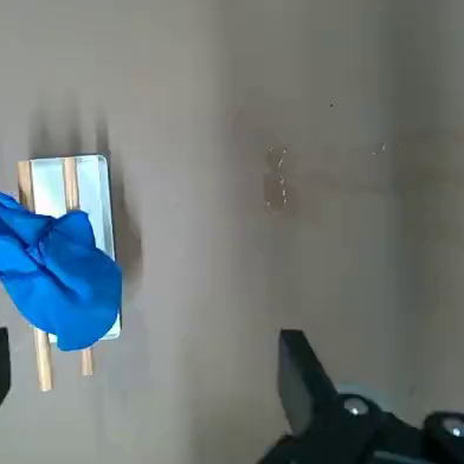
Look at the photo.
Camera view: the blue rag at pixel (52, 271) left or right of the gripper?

Left

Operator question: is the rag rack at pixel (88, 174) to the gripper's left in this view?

Yep

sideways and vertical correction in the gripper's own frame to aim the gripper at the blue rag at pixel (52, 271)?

11.0 centimeters left, 6.5 centimeters down

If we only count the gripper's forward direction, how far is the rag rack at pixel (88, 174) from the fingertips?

42.8 centimeters

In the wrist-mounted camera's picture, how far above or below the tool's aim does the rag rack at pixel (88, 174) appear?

1.3 centimeters up

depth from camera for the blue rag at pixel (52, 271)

43.8 centimeters

